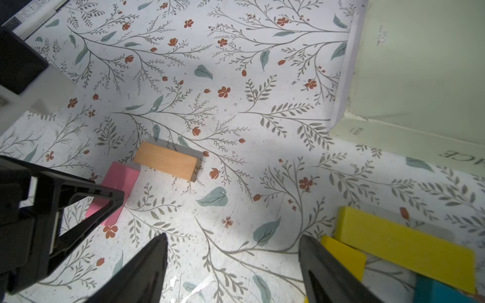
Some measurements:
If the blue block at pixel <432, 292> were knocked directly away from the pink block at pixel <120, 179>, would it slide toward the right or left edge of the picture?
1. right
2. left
1
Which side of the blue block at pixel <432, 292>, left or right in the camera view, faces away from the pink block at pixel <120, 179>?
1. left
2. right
2
